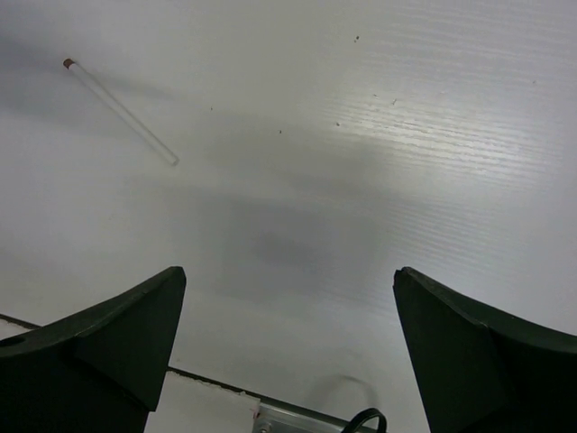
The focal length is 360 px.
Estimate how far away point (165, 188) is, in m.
0.288
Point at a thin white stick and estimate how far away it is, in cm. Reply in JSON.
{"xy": [70, 65], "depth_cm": 28.0}
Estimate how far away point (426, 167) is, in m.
0.247
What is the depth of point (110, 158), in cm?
29.2
